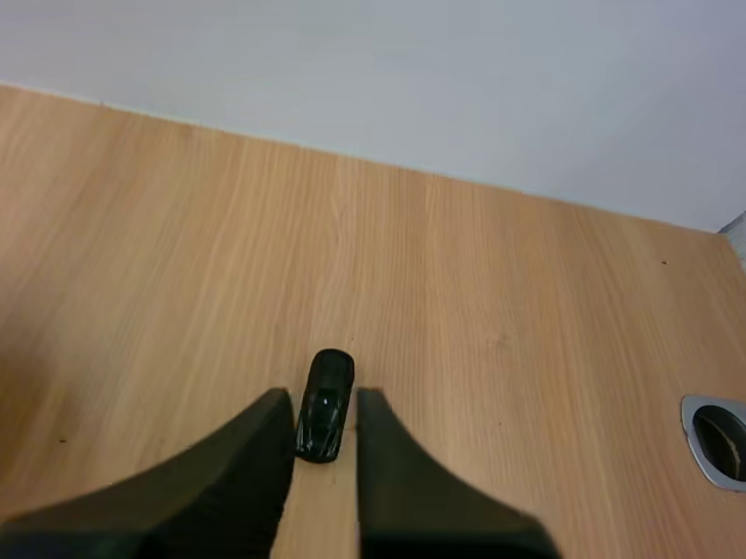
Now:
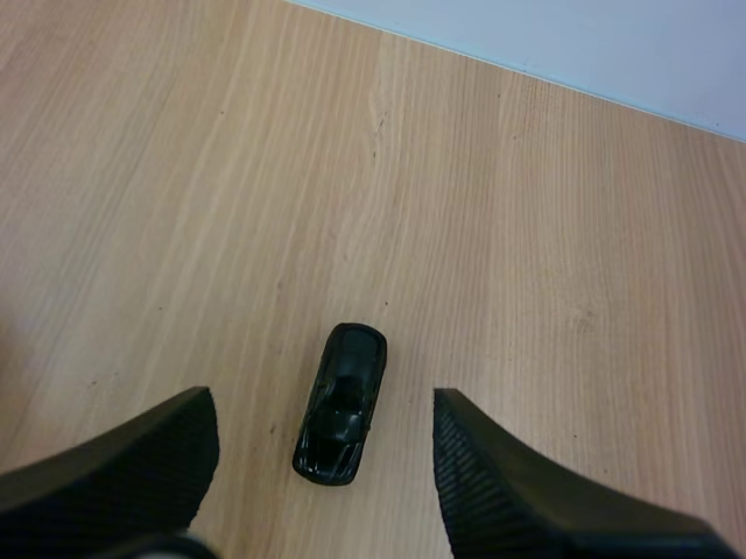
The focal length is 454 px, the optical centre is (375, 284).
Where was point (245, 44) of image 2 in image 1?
[241, 170]
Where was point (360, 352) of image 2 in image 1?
[335, 368]
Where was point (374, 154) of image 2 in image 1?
[337, 237]
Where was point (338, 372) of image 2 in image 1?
[320, 382]
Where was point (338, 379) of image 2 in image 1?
[320, 386]
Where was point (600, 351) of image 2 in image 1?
[514, 362]
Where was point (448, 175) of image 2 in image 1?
[391, 247]
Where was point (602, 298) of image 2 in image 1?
[512, 325]
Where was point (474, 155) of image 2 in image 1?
[410, 233]
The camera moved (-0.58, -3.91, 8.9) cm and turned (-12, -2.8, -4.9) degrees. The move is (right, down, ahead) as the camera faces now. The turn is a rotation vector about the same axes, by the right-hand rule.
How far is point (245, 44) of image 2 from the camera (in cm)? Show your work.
Same point in image 1: (241, 170)
Lens distortion: small
Corrected for the turn = (241, 170) rotated by (12, 2.8, 4.9) degrees = (270, 53)
Disparity in x = 270 − 245 = 25 px
Pixels from centre = 270 − 375 = -105 px
Depth = (focal length × move right − pixels from centre × move ahead) ÷ disparity = (454 × (-0.58) − (-105) × 8.9) ÷ 25 = (-263.32 − (-934.5)) ÷ 25 = 671.18 ÷ 25 = 26.8 cm
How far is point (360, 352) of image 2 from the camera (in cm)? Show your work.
Same point in image 1: (335, 368)
Lens distortion: small
Corrected for the turn = (335, 368) rotated by (12, 2.8, 4.9) degrees = (355, 269)
Disparity in y = 269 − 352 = -83 px
Pixels from centre = 269 − 284 = -15 px
Depth = (focal length × move down − pixels from centre × move ahead) ÷ disparity = (454 × (-3.91) − (-15) × 8.9) ÷ (-83) = (-1775.14 − (-133.5)) ÷ (-83) = -1641.64 ÷ (-83) = 19.8 cm
